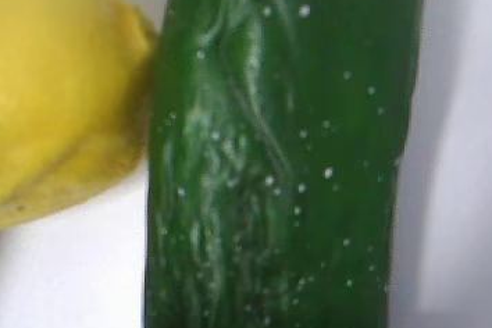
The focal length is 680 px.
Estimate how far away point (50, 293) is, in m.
0.164
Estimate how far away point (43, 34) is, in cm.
11.2
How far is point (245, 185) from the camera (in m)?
0.097
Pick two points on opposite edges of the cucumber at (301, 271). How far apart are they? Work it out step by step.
Real size ≈ 3.8 cm
Edge pixels: (146, 262), (386, 276)
Size in the image = √((386 − 146)² + (276 − 262)²) = 240 px
